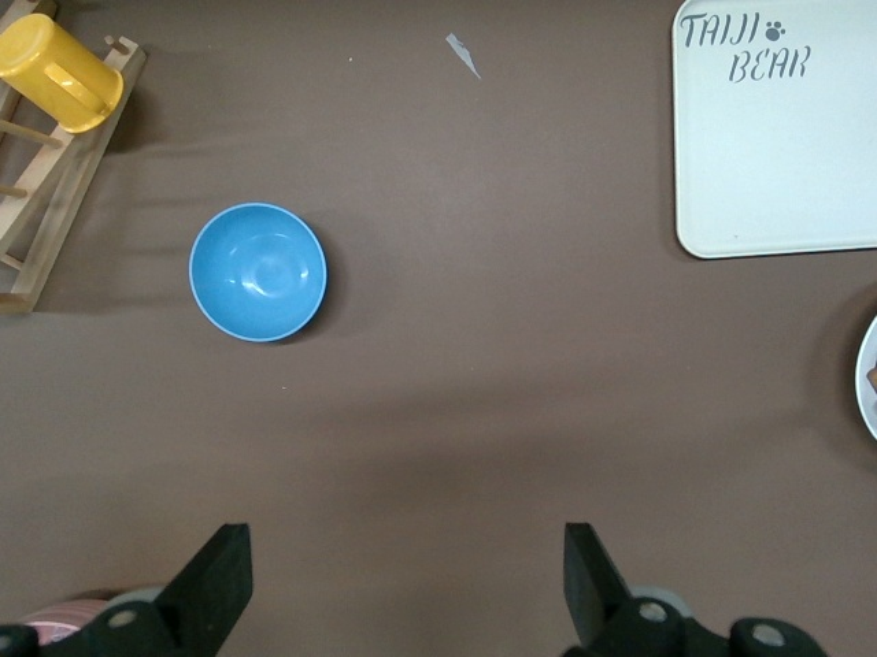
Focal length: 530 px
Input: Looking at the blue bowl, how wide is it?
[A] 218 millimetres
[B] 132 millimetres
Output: [B]
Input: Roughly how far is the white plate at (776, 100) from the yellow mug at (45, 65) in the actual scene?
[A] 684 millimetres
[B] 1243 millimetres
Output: [A]
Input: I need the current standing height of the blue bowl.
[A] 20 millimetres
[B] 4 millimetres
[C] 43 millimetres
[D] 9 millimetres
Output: [C]
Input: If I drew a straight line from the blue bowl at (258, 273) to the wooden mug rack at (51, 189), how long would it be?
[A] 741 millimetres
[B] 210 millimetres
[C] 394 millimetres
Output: [B]
